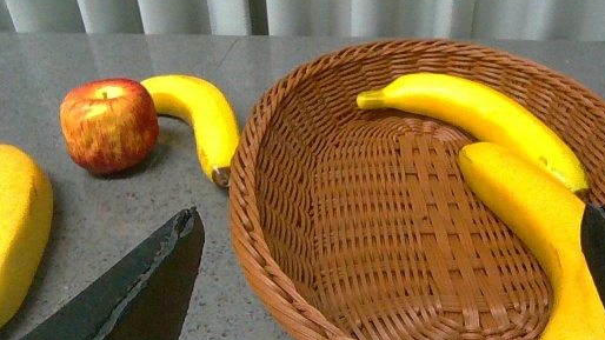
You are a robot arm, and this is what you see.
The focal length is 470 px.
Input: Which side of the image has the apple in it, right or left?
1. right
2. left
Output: 2. left
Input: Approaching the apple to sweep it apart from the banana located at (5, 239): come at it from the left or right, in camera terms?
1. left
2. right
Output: 1. left
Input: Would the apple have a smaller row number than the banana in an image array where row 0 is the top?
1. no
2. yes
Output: 2. yes
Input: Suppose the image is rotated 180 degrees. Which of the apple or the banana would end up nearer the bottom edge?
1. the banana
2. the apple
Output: 2. the apple
